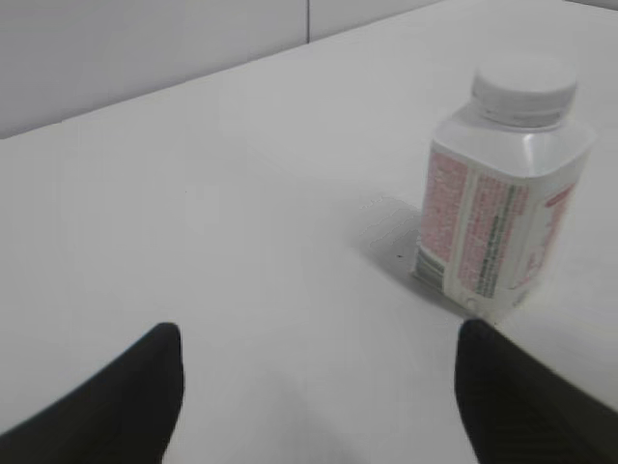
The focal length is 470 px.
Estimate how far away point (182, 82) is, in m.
0.504
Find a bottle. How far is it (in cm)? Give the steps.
Location: (492, 227)
Edge pixels: (430, 151), (566, 207)
Apparent span = sqrt((566 - 430)^2 + (207 - 151)^2) = 147 px
Physical span ≈ 6.3 cm
Depth = focal length * physical span / apparent span = 470 * 6.3 / 147 = 20.1 cm
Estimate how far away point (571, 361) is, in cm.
21.1
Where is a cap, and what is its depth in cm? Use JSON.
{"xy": [526, 87], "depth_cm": 18.2}
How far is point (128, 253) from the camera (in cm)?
26.4
